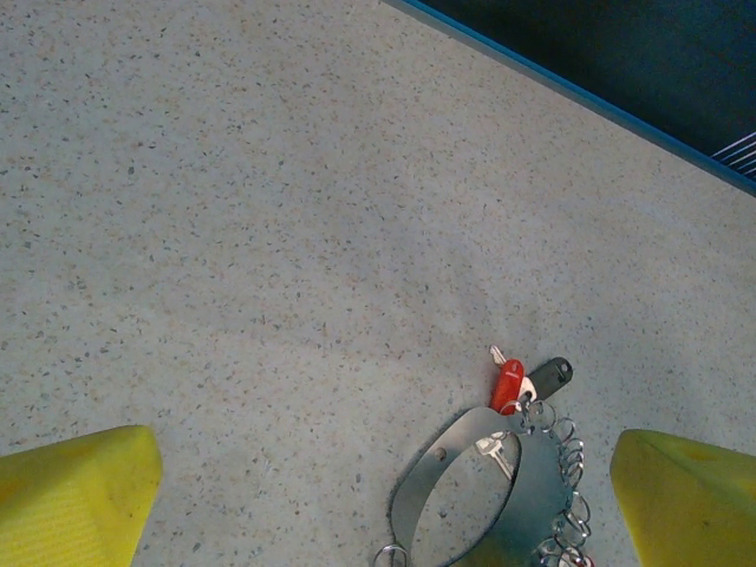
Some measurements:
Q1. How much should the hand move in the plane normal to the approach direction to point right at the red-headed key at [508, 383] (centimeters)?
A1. right: 9.2, down: 14.9

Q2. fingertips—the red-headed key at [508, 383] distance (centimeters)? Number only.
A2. 27.0

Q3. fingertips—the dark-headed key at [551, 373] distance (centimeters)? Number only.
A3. 30.8

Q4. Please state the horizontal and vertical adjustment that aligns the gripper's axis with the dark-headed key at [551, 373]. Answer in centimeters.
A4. right: 13.3, down: 15.9

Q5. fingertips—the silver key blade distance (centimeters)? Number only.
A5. 26.6

